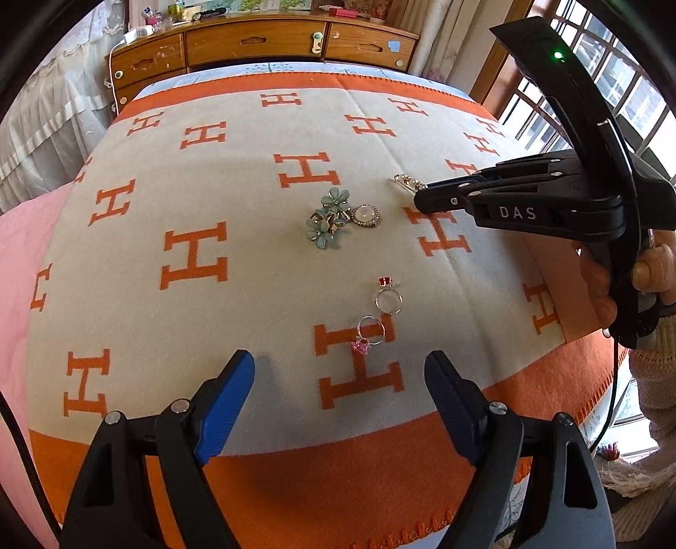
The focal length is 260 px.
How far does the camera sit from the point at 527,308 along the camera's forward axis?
0.551 feet

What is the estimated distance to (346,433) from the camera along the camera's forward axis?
4.54 inches

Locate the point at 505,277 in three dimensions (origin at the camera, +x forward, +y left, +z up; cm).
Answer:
(17.7, -13.6, 0.7)

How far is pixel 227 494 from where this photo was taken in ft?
0.296

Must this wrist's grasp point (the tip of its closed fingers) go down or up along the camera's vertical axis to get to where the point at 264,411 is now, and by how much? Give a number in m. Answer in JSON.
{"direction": "down", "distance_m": 0.027}

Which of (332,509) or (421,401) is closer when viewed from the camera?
(332,509)

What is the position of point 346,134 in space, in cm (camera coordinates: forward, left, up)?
(22.3, -1.0, 14.8)

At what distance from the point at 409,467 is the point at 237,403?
95 mm

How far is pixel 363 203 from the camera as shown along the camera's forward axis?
0.181 meters

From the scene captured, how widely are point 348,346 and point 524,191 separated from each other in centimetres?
12.0

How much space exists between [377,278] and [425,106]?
1.044 feet

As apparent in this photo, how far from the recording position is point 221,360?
0.121m

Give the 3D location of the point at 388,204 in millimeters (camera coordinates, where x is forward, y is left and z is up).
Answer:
(186, -39, 62)

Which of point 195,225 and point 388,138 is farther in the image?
point 388,138

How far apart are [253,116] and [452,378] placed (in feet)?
0.932

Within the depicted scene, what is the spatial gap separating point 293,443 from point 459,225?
193 millimetres

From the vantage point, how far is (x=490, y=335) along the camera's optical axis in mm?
152

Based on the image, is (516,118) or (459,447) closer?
(459,447)

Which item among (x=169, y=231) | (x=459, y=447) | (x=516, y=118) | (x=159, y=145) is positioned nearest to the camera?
(x=459, y=447)

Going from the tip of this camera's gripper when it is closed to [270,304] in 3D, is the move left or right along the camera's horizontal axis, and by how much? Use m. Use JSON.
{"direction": "left", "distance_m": 0.036}

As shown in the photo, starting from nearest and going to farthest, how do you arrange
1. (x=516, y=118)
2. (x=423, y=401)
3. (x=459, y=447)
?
(x=459, y=447) < (x=423, y=401) < (x=516, y=118)

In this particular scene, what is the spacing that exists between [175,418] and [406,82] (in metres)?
0.528

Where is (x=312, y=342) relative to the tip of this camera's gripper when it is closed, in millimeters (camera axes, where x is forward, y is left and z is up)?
(3, 12, 5)

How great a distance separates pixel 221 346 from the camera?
12.4 cm

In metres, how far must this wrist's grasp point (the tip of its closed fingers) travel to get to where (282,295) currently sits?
0.044

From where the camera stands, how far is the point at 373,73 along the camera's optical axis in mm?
348

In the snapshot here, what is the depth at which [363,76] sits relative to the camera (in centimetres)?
32.3
